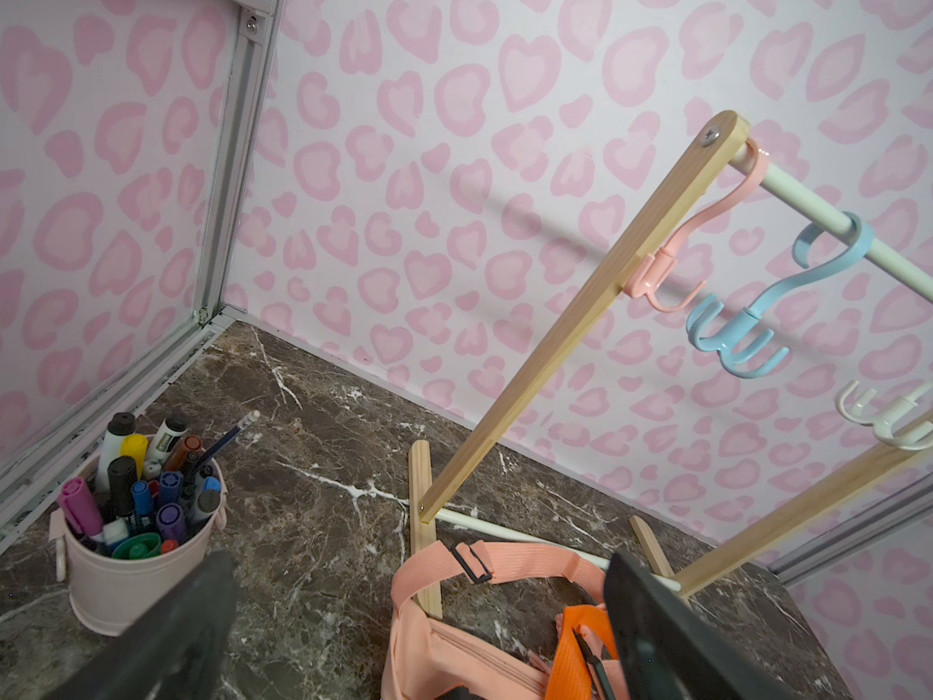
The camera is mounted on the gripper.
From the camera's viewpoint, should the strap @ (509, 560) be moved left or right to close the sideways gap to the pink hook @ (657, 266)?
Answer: right
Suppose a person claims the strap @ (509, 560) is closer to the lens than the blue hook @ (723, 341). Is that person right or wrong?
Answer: wrong
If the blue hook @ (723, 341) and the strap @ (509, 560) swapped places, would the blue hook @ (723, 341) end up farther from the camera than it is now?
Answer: yes
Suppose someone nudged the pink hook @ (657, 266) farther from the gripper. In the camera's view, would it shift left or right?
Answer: right
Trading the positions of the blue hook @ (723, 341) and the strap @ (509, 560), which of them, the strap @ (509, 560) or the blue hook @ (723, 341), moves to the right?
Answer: the strap
